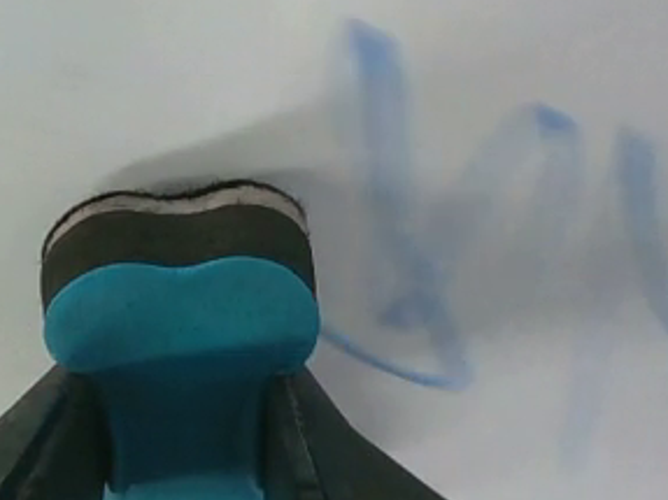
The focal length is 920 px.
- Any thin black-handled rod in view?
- No
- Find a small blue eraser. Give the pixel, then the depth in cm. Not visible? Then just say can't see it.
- 180,343, 11.6 centimeters
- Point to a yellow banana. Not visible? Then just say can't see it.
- can't see it
